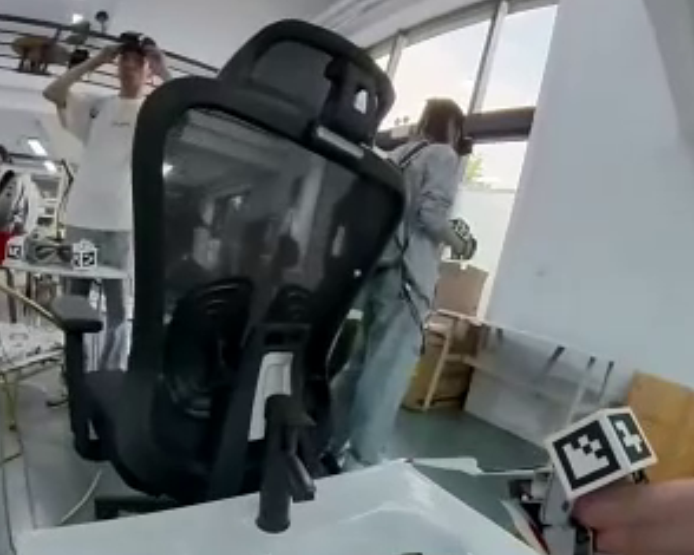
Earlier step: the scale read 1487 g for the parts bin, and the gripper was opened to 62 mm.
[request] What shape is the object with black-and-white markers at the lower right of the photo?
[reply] It is shaped like a cube.
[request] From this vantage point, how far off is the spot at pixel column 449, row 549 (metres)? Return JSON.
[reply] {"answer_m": 0.38}
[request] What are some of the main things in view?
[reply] Office chair, two people, windows, marker cubes, white table, cardboard box
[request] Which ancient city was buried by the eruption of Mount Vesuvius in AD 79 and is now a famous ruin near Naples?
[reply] Pompeii
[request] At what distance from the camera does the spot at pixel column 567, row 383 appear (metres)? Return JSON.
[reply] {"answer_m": 1.90}
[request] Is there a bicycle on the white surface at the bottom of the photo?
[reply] No, there is no bicycle on that surface.
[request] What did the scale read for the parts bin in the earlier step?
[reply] The scale read 1487 g for the parts bin.
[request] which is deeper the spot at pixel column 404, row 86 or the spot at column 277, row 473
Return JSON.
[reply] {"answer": "spot at pixel column 404, row 86"}
